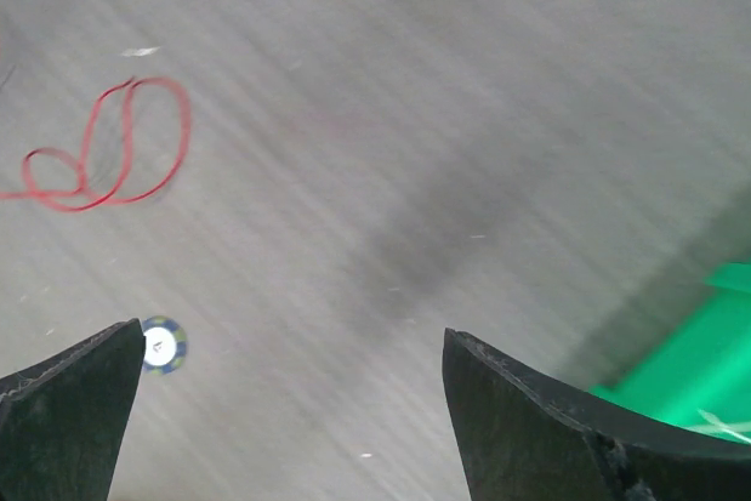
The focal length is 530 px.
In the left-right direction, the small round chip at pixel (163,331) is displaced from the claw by 9.3 cm left.
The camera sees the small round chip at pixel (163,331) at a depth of 36.7 cm.
